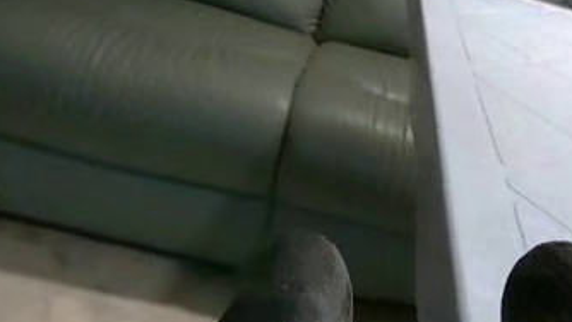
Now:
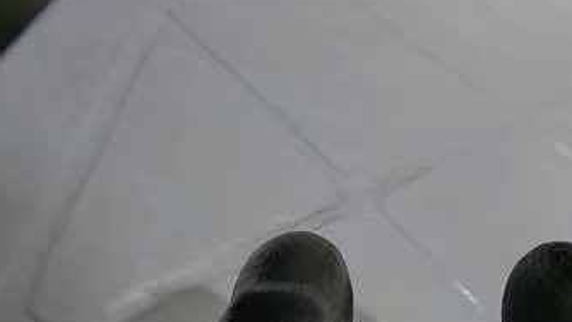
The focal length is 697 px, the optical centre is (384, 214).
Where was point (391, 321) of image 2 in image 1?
out of view
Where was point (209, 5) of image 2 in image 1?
[525, 174]
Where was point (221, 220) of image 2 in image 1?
out of view
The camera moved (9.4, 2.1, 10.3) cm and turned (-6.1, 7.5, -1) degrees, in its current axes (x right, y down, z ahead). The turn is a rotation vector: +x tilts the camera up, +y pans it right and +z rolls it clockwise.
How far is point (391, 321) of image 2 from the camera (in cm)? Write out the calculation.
Match in image 1: out of view, so can't triangulate
Depth by eye ≈ 15.8 cm
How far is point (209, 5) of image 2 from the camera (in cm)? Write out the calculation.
Match in image 1: (525, 174)
Lens distortion: small
With the camera's turn undone = (525, 174) rotated by (6.1, -7.5, 1) degrees = (434, 102)
Shift in x = 434 - 209 = 225 px
Pixels from centre = 434 - 384 = 50 px
Depth = (focal length · move right - pixels from centre · move ahead) / shift = (697 · 9.4 - 50 · 10.3) / 225 = (6551.8 - 515) / 225 = 6036.8 / 225 = 26.8 cm
